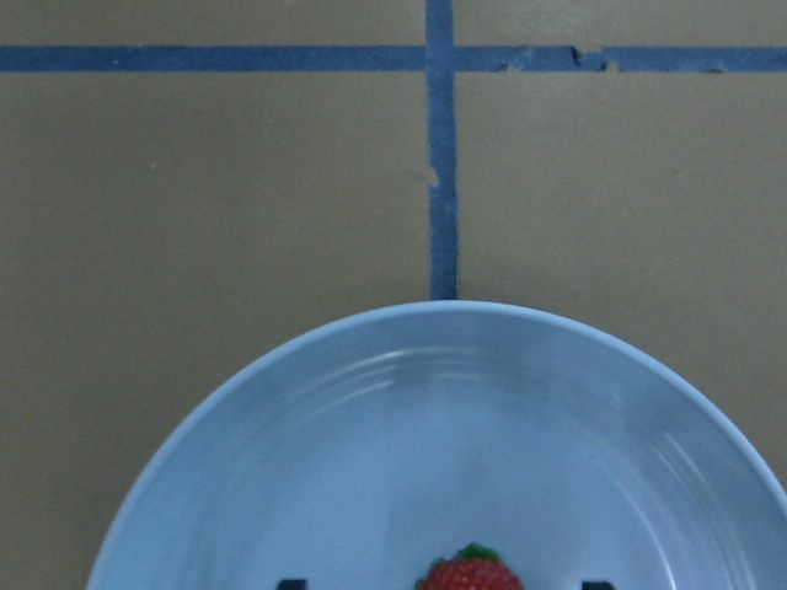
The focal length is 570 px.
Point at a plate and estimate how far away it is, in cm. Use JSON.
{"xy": [407, 419], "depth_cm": 17.7}
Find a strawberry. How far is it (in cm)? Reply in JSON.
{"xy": [469, 573], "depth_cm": 16.5}
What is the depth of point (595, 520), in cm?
17.2
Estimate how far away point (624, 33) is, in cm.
20.2
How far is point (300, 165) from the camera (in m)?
0.193
